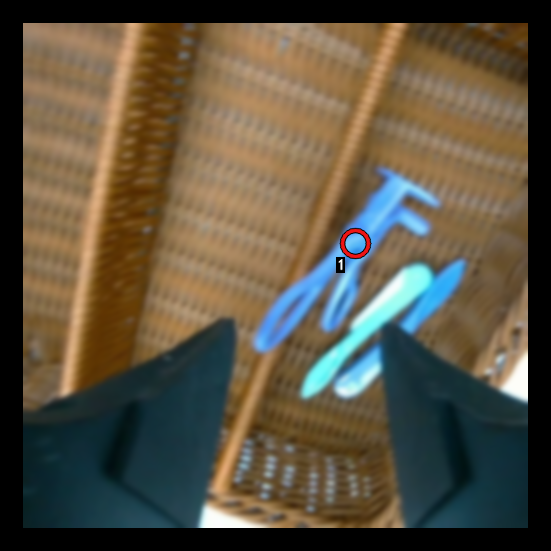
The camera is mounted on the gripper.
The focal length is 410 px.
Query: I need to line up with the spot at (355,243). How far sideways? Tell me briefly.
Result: Best guess: 2.0 centimeters right.
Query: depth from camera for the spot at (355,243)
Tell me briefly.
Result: That's 17.3 centimeters.
